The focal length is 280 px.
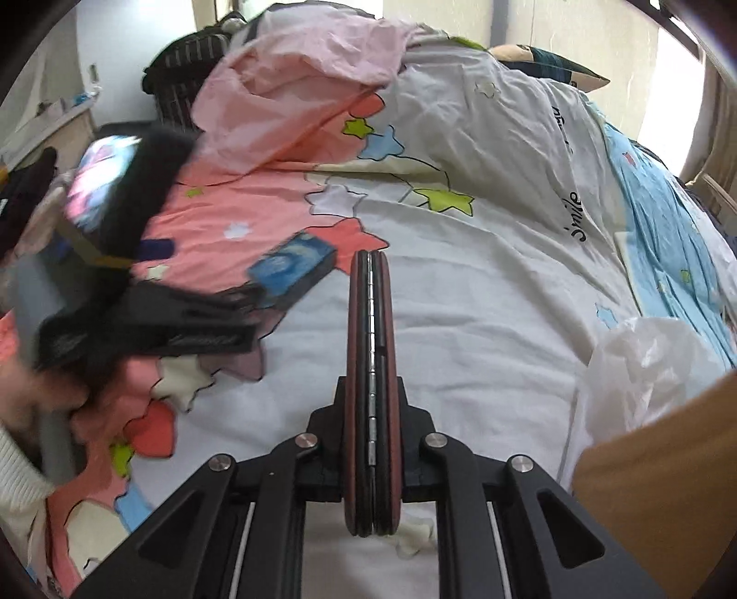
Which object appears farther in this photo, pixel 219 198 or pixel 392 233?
pixel 219 198

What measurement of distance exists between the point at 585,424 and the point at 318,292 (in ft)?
0.714

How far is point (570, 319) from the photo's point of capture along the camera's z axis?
188 mm

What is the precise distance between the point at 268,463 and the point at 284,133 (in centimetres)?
38.1

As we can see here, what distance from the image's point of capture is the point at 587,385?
14.8 centimetres

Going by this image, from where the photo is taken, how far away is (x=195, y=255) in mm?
243

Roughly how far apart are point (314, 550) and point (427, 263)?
221 mm

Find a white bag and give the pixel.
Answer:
(645, 364)

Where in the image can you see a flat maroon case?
(370, 350)

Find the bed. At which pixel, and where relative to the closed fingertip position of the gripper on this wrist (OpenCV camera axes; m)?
[484, 323], offset (0.083, -0.031, 0.066)

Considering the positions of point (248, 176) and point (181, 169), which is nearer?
point (181, 169)

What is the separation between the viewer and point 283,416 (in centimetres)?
15.8

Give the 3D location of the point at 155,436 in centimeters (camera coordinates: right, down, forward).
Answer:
(-14.7, 8.3, 14.0)

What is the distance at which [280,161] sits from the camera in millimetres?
340

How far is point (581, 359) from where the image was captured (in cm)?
17.3

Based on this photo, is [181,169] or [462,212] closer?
[181,169]

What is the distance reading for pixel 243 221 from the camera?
0.271 m

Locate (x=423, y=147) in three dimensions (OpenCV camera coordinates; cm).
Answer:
(6.4, -19.9, 28.9)

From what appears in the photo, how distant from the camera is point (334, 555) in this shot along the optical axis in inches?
4.21

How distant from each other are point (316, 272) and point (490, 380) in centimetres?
14.8
